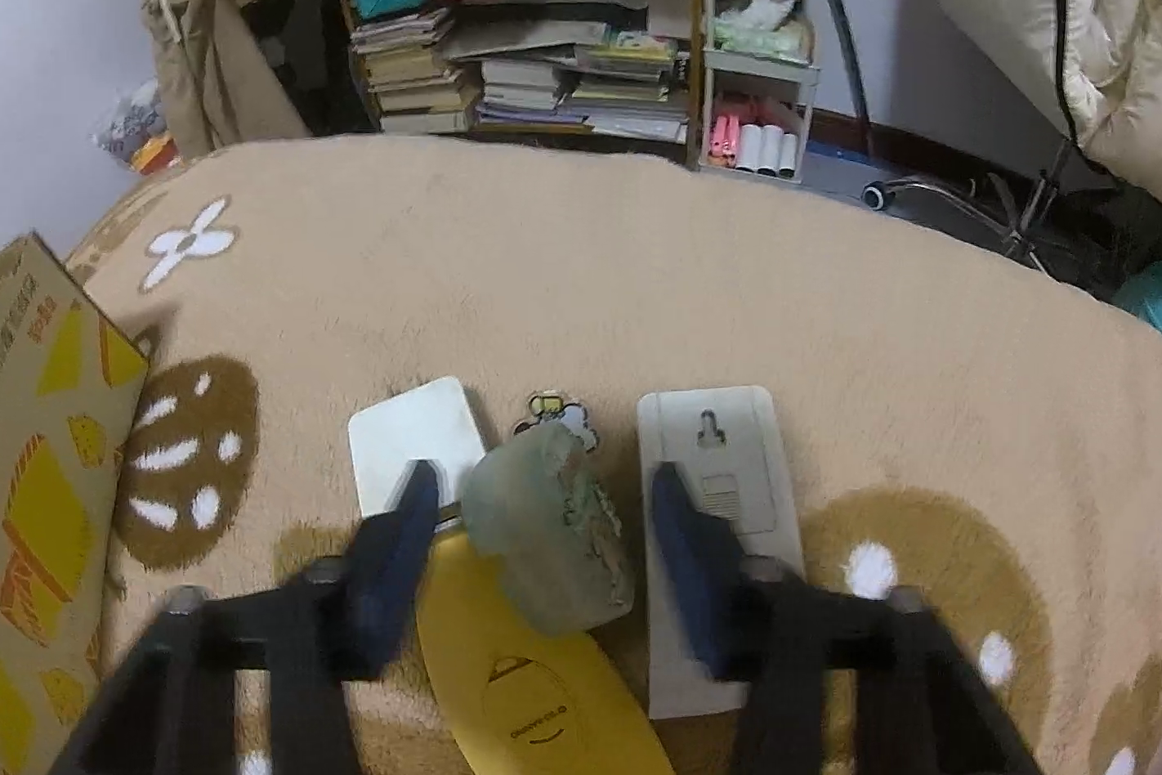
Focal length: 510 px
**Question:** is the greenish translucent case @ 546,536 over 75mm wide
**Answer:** No.

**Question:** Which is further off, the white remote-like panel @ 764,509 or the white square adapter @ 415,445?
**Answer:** The white square adapter.

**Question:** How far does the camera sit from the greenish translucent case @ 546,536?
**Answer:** ~11.4cm.

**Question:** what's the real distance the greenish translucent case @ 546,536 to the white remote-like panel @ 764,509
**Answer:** ~7.3cm.

